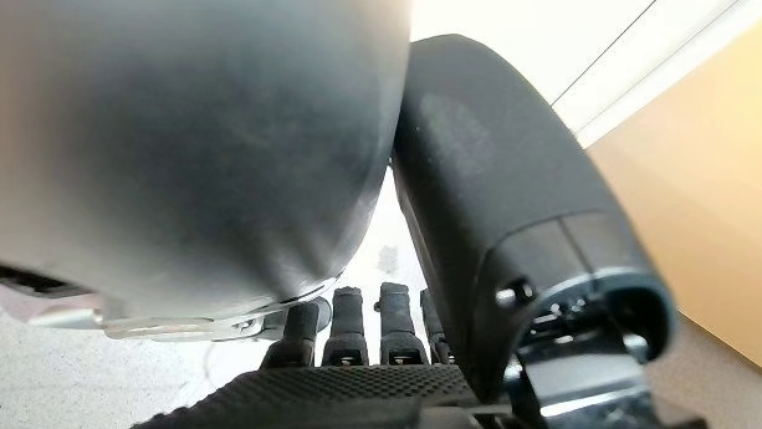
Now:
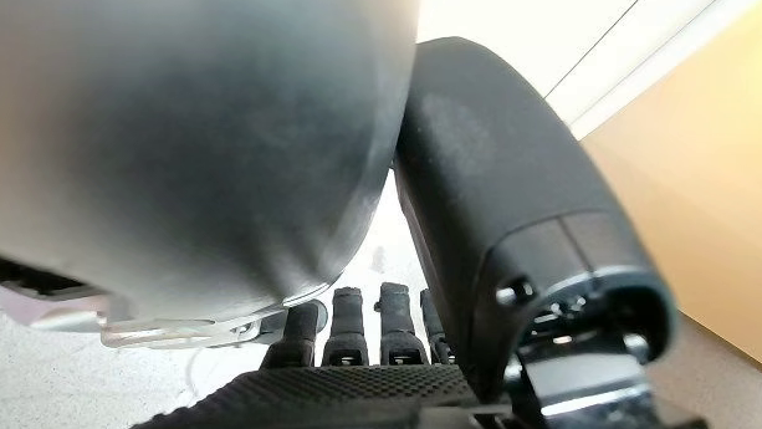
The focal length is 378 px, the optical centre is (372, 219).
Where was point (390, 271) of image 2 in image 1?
[397, 271]
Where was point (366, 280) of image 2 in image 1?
[368, 279]
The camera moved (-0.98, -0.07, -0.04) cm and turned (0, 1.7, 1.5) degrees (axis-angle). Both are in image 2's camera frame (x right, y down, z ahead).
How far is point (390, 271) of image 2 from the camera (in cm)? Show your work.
Match in image 1: (397, 271)
Lens distortion: small
Corrected for the turn = (397, 271) rotated by (0, -1.7, -1.5) degrees = (387, 270)
Parallax in x = 387 - 390 = -3 px, too small to triangulate
Depth ≈ 76.1 cm
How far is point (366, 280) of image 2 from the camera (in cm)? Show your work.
Match in image 1: (368, 279)
Lens distortion: small
Corrected for the turn = (368, 279) rotated by (0, -1.7, -1.5) degrees = (358, 279)
Parallax in x = 358 - 366 = -8 px, too small to triangulate
Depth ≈ 74.6 cm
